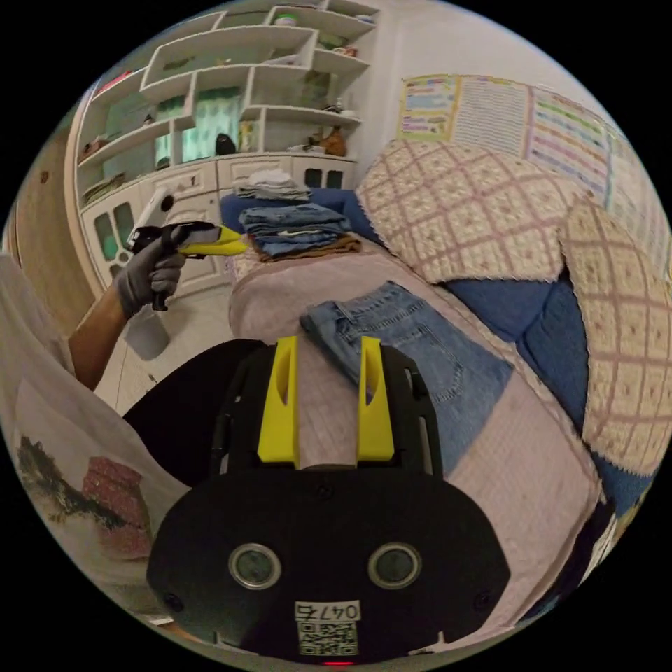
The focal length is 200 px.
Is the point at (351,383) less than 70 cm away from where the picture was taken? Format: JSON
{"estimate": true}

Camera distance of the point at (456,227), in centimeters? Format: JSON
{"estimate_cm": 71.9}

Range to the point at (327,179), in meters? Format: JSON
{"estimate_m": 1.553}

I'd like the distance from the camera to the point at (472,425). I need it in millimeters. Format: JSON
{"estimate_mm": 413}

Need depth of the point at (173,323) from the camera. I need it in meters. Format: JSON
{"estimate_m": 1.583}

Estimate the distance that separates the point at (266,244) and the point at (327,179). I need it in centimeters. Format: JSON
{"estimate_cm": 134.8}

